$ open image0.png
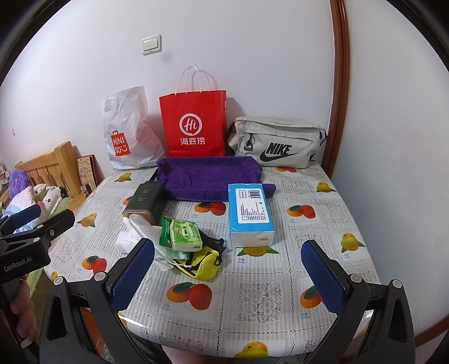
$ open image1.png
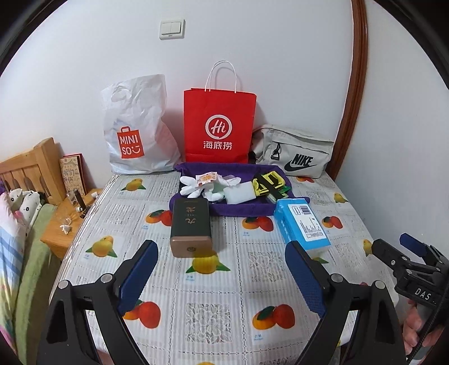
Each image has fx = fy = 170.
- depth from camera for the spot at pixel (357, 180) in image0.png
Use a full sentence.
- The estimated depth of the spot at pixel (357, 180) in image0.png from the camera is 54.3 cm.
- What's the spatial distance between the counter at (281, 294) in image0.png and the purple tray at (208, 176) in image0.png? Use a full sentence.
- The actual distance between the counter at (281, 294) in image0.png and the purple tray at (208, 176) in image0.png is close to 42.6 cm.
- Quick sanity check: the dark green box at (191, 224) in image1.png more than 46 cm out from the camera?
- No.
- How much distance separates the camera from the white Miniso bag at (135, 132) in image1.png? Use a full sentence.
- The camera sees the white Miniso bag at (135, 132) in image1.png at a depth of 42.6 cm.
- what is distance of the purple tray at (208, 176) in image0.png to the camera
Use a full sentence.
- From the lens, the purple tray at (208, 176) in image0.png is about 57.8 cm away.
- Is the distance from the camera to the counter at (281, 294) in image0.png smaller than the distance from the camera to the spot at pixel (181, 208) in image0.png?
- Yes.
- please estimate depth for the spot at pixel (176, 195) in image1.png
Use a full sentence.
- The range from the camera to the spot at pixel (176, 195) in image1.png is 43.1 cm.
